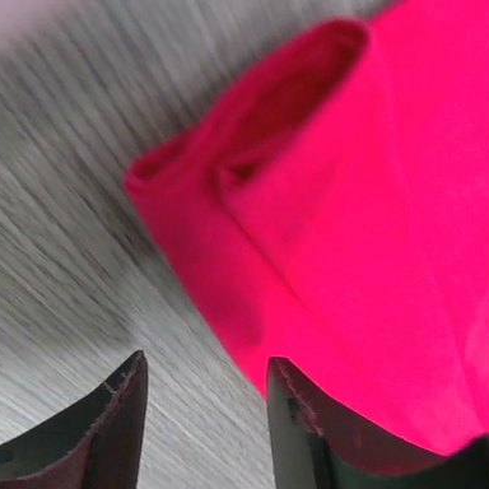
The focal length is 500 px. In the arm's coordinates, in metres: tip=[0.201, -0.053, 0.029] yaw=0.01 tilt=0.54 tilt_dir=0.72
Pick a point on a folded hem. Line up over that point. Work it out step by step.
Folded hem: pixel (322, 191)
Going straight down, the gripper lands at: (186, 337)
Offset right in the image ≈ 0.043 m
Offset up in the image ≈ 0.046 m
Image right, in the arm's axes = (cos(yaw), sin(yaw)) = (cos(0.01), sin(0.01)) = (1.000, 0.010)
Image up, in the arm's axes = (-sin(yaw), cos(yaw)) = (-0.010, 1.000)
Move = offset right × image right + offset up × image up = 0.043 × (1.000, 0.010) + 0.046 × (-0.010, 1.000) = (0.043, 0.046) m
New position = tip + move = (0.201, -0.053) + (0.043, 0.046) = (0.244, -0.007) m
Length of the move = √(0.043² + 0.046²) = 0.063 m
Lined up before moving (within 0.02 m)? 0.063 ≥ 0.02, so no
